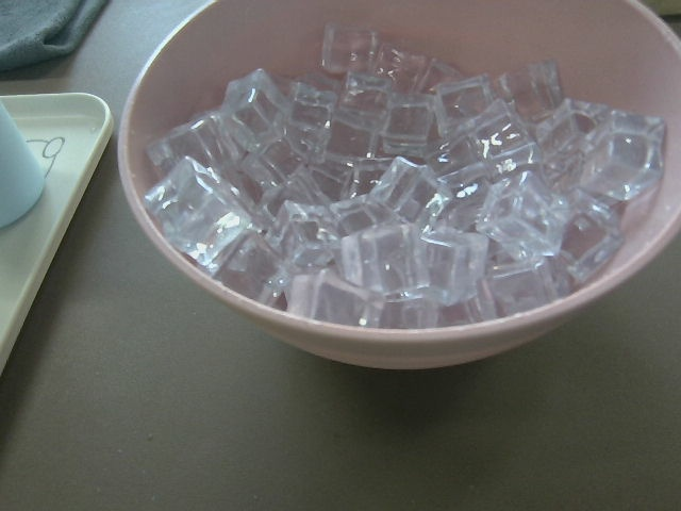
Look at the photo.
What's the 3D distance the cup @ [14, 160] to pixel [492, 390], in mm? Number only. 274
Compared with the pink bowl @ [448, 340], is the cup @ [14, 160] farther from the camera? yes
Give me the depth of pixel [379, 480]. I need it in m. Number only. 0.195
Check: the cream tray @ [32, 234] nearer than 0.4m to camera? yes
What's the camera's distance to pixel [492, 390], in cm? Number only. 21.1
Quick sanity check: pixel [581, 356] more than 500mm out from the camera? no
